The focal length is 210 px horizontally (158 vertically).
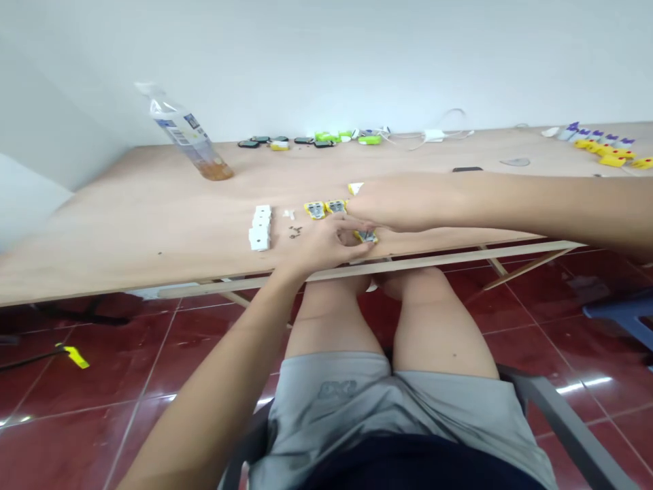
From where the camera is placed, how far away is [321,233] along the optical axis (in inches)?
11.93

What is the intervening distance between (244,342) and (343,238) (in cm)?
21.6

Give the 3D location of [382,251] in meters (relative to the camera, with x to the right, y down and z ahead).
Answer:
(0.095, 0.014, 0.347)

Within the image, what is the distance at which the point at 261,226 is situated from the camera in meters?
0.407

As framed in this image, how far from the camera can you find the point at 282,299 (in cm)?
28.3

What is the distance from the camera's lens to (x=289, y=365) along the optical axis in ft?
1.427

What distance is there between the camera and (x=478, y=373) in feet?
1.082

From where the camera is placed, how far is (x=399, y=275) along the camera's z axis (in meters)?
0.636

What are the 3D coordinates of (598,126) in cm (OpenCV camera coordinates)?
(84.0, -49.1, 48.4)

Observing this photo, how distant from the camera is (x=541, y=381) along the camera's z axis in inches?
11.38

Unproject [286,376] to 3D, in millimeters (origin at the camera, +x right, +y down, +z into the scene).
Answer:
(-67, 314, 416)

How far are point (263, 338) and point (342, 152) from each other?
1.963 feet

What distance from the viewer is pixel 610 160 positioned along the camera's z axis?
1.344 ft

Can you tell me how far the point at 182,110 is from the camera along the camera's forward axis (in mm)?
425
